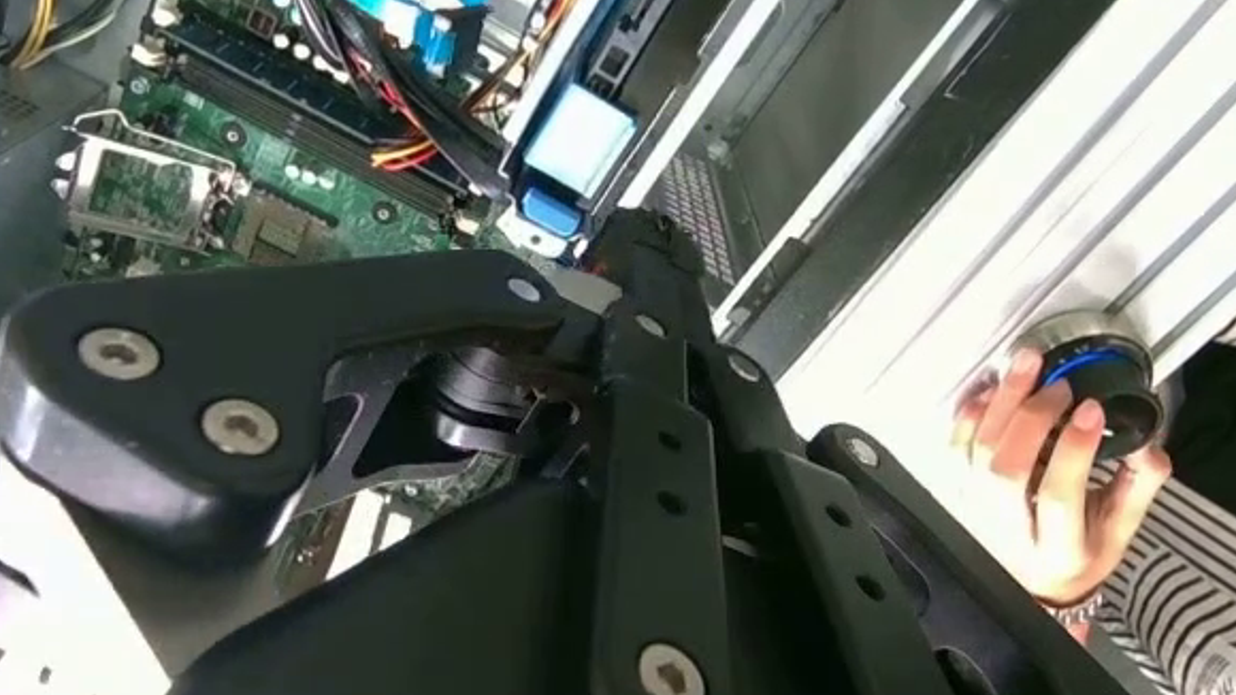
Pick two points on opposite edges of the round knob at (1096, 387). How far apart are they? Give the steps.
True size ≈ 7.8 cm
Opposite edges: (1069, 309), (1121, 458)
Size in the image = √((1121 − 1069)² + (458 − 309)²) = 158 px
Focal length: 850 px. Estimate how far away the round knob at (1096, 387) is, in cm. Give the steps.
Depth = focal length × true size / size in the image = 850 × 7.8 / 158 = 42.0 cm
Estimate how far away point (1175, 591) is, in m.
0.656
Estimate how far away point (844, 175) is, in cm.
22.3
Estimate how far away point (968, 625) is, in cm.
9.9
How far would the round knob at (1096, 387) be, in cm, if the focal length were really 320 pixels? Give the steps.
Depth = focal length × true size / size in the image = 320 × 7.8 / 158 = 15.8 cm
